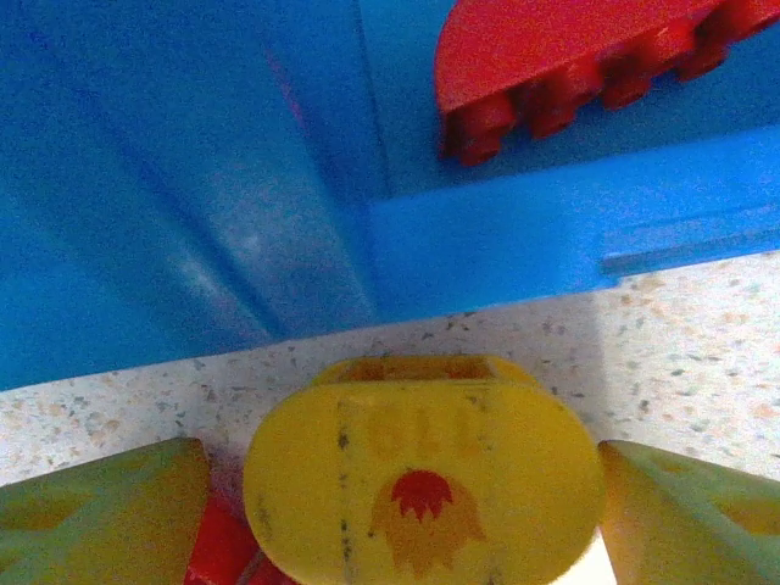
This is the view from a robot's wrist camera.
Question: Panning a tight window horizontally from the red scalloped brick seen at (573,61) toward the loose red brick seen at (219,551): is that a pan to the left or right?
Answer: left

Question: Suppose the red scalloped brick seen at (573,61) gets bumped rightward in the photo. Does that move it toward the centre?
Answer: no

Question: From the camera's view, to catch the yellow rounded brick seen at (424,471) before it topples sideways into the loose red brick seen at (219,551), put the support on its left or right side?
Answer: left

